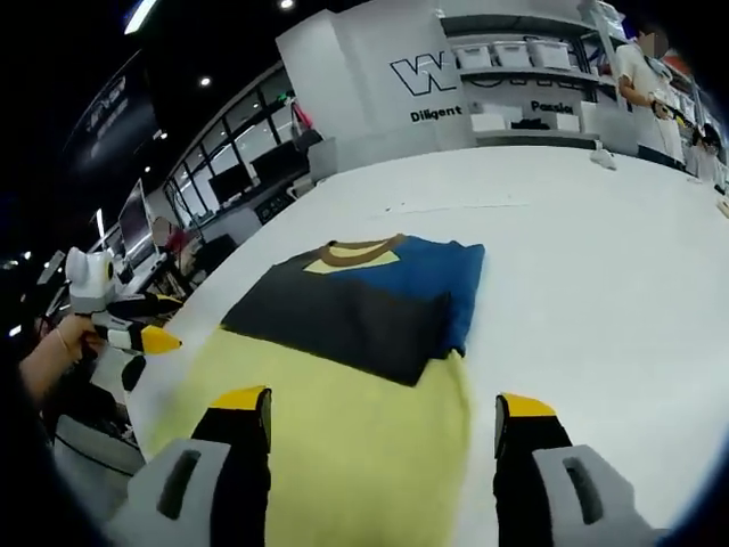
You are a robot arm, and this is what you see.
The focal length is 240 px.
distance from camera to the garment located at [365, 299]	0.257m
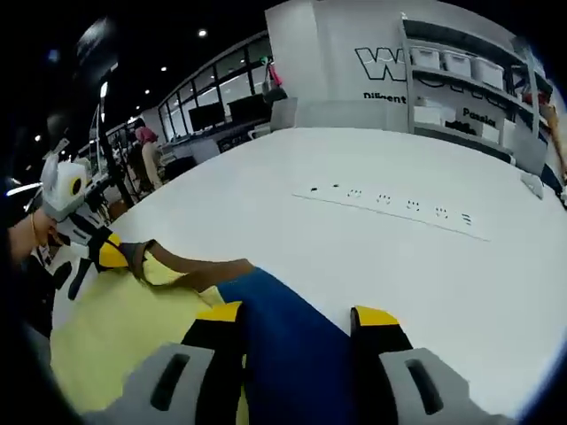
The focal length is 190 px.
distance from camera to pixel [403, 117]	1.707m
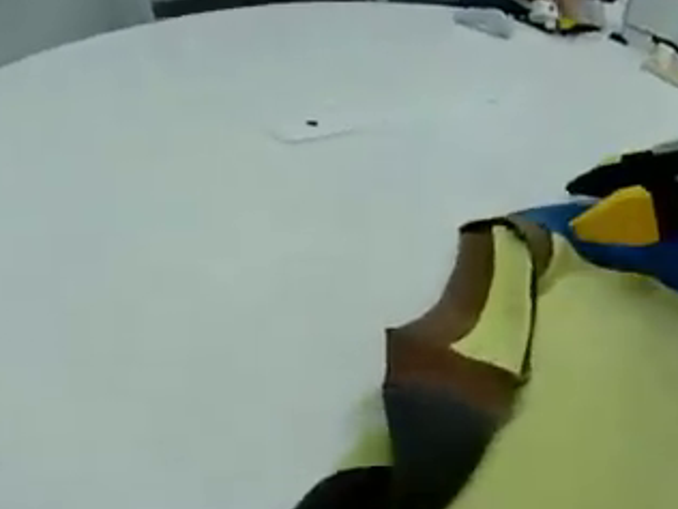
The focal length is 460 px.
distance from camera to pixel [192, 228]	0.231m
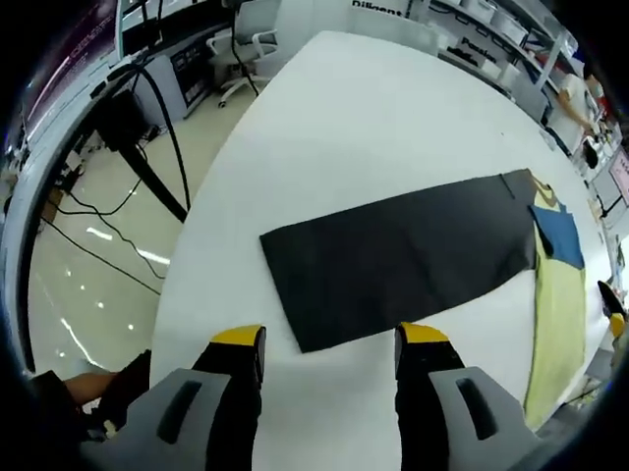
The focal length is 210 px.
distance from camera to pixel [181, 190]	1.077m
